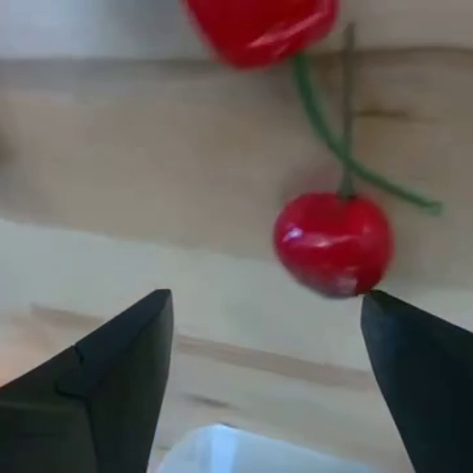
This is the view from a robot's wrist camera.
[INFO] the red cherry at (333, 235) width estimate: 2 cm.
[INFO] the green stem at (364, 172) distance from lens: 9 cm.
